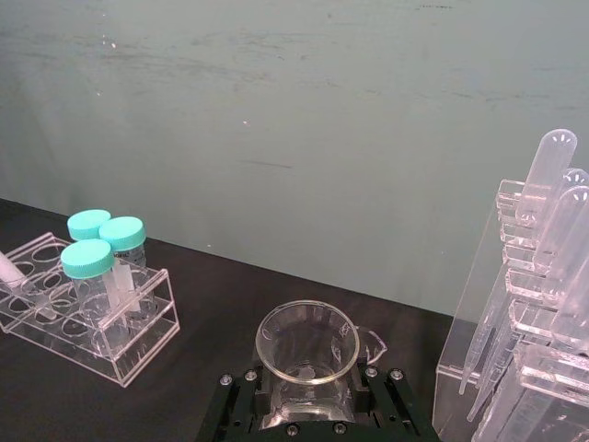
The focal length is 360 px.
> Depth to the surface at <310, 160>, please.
29.8 in
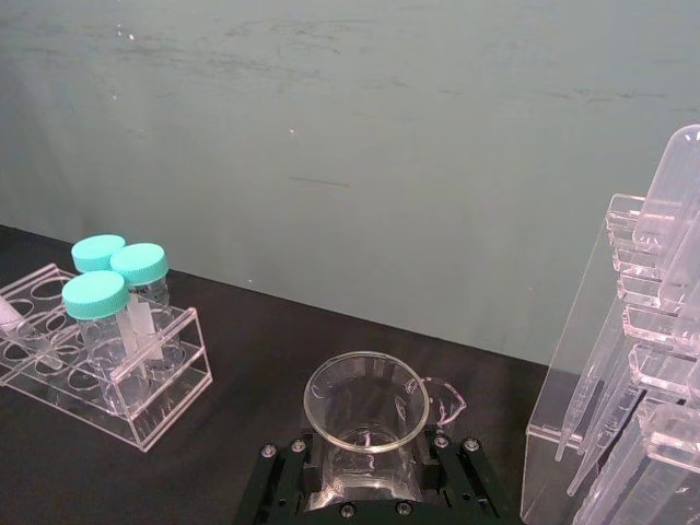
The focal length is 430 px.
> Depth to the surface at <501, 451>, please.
11.8 in
